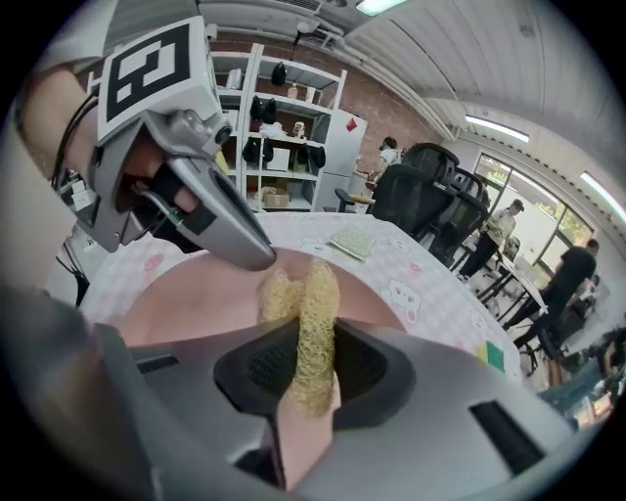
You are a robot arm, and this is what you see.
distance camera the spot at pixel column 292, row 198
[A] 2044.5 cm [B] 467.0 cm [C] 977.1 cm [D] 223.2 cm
[D] 223.2 cm
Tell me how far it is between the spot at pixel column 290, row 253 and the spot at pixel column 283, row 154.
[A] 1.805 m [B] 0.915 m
[A] 1.805 m
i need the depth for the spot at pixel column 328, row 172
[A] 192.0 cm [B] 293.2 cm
[A] 192.0 cm
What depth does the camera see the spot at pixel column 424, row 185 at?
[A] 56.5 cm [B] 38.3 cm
[A] 56.5 cm
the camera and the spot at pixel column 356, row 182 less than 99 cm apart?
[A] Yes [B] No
[B] No
